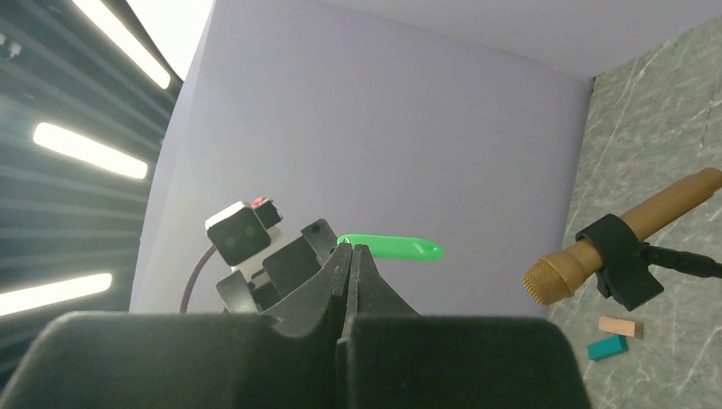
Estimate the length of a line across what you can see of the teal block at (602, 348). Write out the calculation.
Physical size ≈ 7.3 cm
Opposite edges: (588, 353), (626, 340)
Size in the image = √((626 - 588)² + (353 - 340)²) = 40 px
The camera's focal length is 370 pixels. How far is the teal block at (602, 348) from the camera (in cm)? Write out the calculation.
Distance = focal length × physical size / size in the image = 370 × 7.3 / 40 = 67.5 cm
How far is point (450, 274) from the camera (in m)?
0.842
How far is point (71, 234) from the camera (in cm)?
250.8
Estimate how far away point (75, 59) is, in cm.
222.6
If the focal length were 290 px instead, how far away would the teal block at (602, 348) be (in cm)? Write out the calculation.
Distance = focal length × physical size / size in the image = 290 × 7.3 / 40 = 52.9 cm
